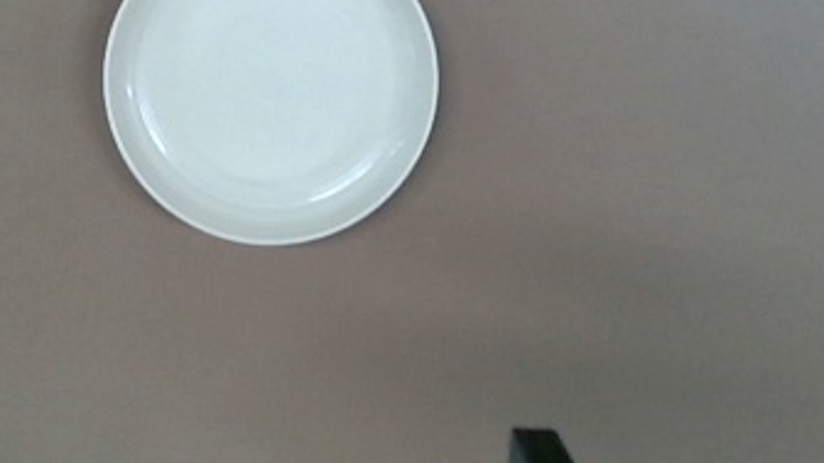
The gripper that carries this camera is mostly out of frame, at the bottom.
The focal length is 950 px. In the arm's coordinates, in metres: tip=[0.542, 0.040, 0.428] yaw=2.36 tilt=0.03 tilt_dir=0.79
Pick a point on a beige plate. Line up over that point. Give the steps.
Beige plate: at (273, 77)
Where the gripper would land: (275, 97)
Offset right in the picture ≈ -0.001 m
Offset up in the picture ≈ 0.013 m
Picture right, in the arm's axes = (cos(yaw), sin(yaw)) = (cos(2.36), sin(2.36)) = (-0.710, 0.704)
Picture up, in the arm's axes = (-sin(yaw), cos(yaw)) = (-0.704, -0.710)
Move = offset right * picture right + offset up * picture up = -0.001 * (-0.710, 0.704) + 0.013 * (-0.704, -0.710) = (-0.008, -0.010) m
Target = tip + move = (0.542, 0.040) + (-0.008, -0.010) = (0.534, 0.030) m
Length of the move = sqrt((-0.008)^2 + (-0.010)^2) = 0.013 m
Lined up already (within 0.02 m)? 0.013 < 0.02, so yes
